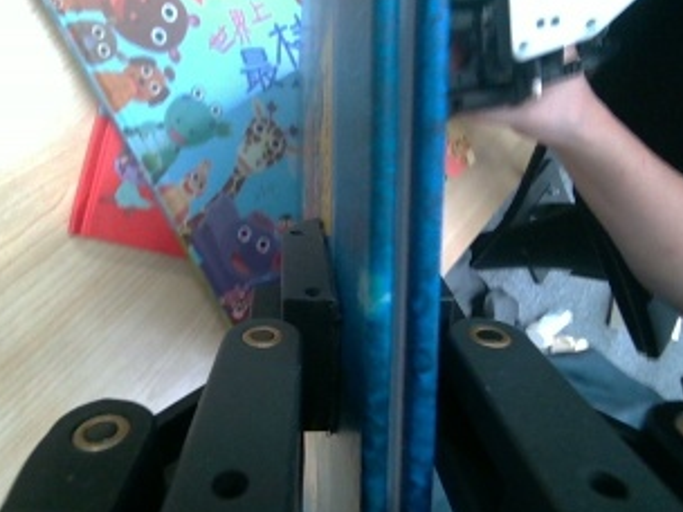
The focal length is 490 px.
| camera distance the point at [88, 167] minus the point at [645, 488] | 21.3 centimetres |
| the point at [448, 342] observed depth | 7.9 centimetres |
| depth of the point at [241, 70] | 30.6 centimetres |
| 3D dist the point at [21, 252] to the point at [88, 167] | 6.1 centimetres |
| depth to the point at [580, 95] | 35.2 centimetres |
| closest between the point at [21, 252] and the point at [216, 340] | the point at [21, 252] |
